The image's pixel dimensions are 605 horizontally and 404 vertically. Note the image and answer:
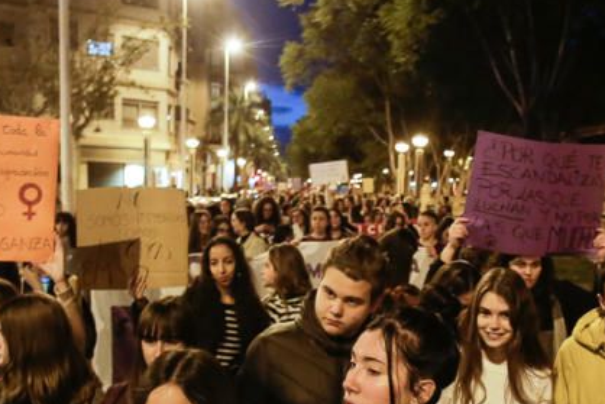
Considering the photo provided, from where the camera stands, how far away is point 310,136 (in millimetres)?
57097

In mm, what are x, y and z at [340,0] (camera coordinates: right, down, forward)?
(1077, -5234, 21461)

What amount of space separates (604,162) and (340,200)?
11.3 m

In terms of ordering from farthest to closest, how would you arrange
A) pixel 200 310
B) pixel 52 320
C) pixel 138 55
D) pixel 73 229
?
pixel 138 55 > pixel 73 229 > pixel 200 310 > pixel 52 320

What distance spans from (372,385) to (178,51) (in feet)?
175

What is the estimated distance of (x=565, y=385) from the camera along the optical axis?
366 cm

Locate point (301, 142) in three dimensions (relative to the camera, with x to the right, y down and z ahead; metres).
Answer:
(0.07, -4.48, 62.39)

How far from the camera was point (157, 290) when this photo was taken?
6.59m

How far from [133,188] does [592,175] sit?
11.3 feet

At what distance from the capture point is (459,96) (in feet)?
86.4

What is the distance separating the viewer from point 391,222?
442 inches

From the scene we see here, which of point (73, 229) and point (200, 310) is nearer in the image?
point (200, 310)

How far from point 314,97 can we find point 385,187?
37.1ft

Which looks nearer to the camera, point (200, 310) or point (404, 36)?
point (200, 310)

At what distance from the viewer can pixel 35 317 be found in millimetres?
3345

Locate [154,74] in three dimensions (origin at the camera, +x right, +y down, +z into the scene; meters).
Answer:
(-8.66, -7.32, 48.17)

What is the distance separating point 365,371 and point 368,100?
4072 cm

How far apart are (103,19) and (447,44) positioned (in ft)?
73.1

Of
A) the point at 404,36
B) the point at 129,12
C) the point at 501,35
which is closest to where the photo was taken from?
the point at 404,36

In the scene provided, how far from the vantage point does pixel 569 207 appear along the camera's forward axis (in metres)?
5.65

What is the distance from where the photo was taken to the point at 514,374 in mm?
3614

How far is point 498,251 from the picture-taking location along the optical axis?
5633mm
